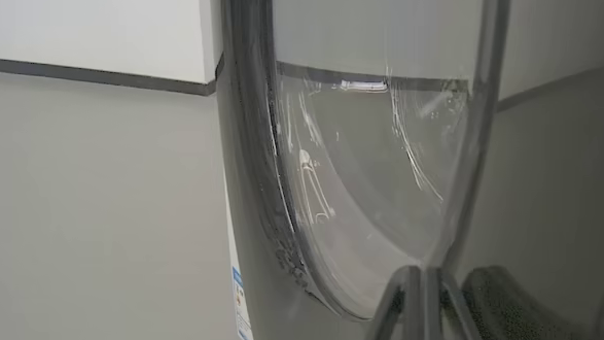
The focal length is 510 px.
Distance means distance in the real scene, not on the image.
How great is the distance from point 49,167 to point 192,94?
1.863ft

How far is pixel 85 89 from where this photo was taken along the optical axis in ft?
5.164

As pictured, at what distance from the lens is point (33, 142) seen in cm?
120.2

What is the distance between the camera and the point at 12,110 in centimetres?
136.5

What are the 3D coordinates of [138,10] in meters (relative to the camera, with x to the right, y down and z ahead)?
(-0.424, -0.421, 1.480)

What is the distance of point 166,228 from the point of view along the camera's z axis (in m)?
0.920

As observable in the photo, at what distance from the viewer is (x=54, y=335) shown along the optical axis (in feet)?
2.255

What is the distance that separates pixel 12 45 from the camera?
1.563 m

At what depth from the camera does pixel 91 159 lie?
1.144 meters

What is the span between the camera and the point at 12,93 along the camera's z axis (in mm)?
1502

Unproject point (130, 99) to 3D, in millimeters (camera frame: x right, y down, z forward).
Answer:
(-460, -190, 1520)

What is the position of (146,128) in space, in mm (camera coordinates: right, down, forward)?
(-366, -98, 1333)

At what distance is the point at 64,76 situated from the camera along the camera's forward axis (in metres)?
1.601
